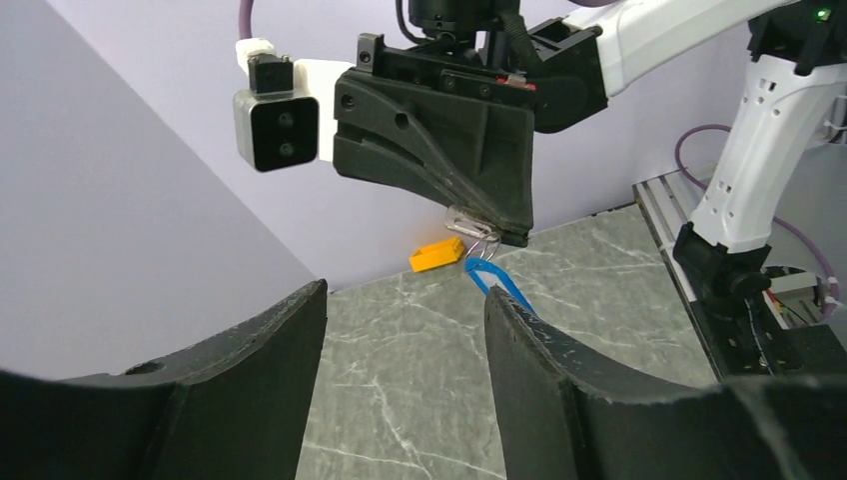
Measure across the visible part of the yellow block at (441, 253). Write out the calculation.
Real size ≈ 11.5 cm
Endpoints: (409, 263), (463, 247)
Apparent size = √((463 − 409)² + (263 − 247)²) = 56 px
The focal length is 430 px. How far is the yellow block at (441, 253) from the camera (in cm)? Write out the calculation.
Depth = focal length × real size ÷ apparent size = 430 × 11.5 ÷ 56 = 88.3 cm
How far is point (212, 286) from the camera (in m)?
0.76
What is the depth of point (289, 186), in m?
0.85
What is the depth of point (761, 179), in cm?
41.5
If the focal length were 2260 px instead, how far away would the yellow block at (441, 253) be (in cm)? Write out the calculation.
Depth = focal length × real size ÷ apparent size = 2260 × 11.5 ÷ 56 = 464.1 cm
